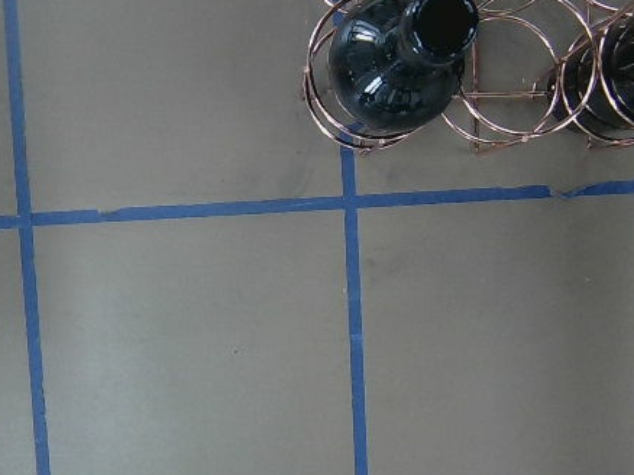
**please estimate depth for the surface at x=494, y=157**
roughly 51.9 cm

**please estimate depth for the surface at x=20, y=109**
roughly 50.2 cm

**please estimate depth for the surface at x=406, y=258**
roughly 51.8 cm

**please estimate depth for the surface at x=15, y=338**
roughly 50.7 cm

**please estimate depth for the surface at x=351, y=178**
roughly 51.4 cm

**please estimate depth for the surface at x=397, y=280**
roughly 51.8 cm

